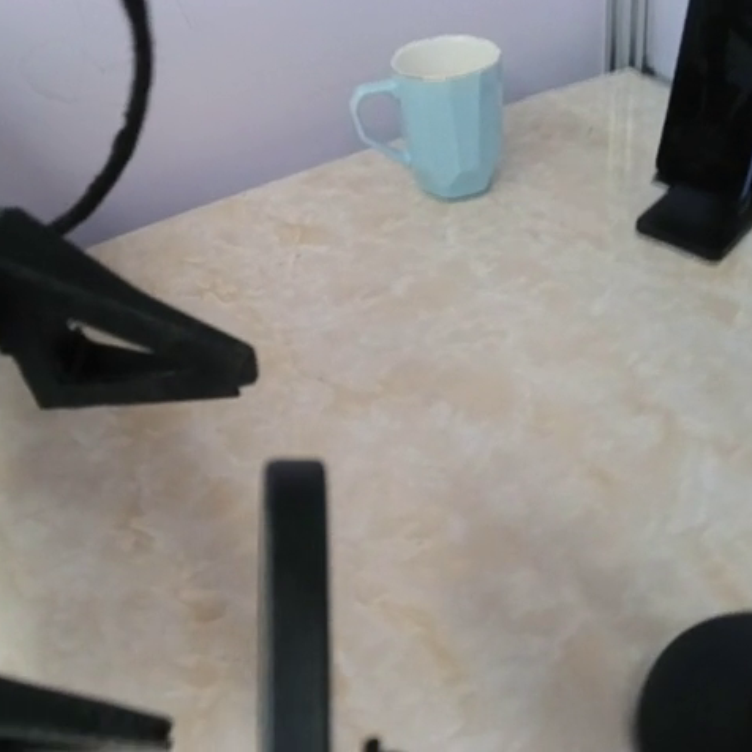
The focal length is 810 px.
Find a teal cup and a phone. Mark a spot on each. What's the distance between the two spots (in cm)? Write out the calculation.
Teal cup: pixel (444, 84), depth ≈ 54.5 cm
Phone: pixel (735, 32), depth ≈ 46.0 cm
Difference across the image ≈ 18.1 cm
Depth difference = 54.5 - 46.0 = 8.5 cm
Distance = √(difference across the image² + depth difference²) = √(18.1² + 8.5²) = 20.0 cm
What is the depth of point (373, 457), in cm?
45.5
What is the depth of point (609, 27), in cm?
77.2
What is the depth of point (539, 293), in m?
0.532
